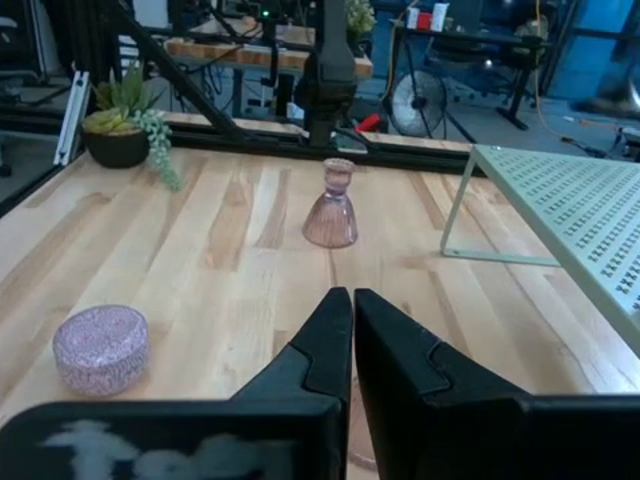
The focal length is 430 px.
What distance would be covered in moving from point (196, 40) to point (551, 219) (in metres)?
1.672

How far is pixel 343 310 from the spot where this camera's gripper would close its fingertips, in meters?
0.020

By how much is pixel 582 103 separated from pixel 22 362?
472.6 centimetres

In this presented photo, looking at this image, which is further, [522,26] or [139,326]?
[522,26]

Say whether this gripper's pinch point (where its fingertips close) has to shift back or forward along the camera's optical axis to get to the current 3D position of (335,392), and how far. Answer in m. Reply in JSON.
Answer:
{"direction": "back", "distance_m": 0.049}

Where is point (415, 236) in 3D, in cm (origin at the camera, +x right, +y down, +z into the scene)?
(12.1, -0.4, 55.1)

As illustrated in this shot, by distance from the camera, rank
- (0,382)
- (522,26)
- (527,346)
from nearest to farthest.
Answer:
(0,382), (527,346), (522,26)

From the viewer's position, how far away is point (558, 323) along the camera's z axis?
43.6cm

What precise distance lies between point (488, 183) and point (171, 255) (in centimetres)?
53.0

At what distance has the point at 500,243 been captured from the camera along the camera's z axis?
56.2 centimetres

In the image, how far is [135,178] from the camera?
23.72 inches

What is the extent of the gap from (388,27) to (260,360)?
370.0 centimetres

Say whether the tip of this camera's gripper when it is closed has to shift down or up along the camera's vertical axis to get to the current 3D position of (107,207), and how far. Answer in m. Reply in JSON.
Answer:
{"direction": "up", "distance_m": 0.059}

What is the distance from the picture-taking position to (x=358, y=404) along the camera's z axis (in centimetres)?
32.4

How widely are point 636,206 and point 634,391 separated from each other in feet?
0.523

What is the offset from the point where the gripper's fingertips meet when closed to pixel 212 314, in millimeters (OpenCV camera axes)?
(-108, 48, 284)

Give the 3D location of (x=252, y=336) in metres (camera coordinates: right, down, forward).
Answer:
(-0.058, 0.083, 0.375)

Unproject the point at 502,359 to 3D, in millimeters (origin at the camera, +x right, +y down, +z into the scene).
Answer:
(162, 106, 384)

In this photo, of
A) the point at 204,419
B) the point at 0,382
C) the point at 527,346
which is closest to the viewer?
the point at 204,419

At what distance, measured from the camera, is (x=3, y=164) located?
87.77 inches

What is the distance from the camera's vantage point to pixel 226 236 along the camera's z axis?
1.650ft

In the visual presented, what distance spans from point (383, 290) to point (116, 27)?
1.763 feet

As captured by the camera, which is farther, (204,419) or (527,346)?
(527,346)

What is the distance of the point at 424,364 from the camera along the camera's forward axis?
0.221 feet

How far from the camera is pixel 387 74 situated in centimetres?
367.1

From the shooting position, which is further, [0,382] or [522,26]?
[522,26]

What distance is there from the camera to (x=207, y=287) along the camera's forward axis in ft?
1.388
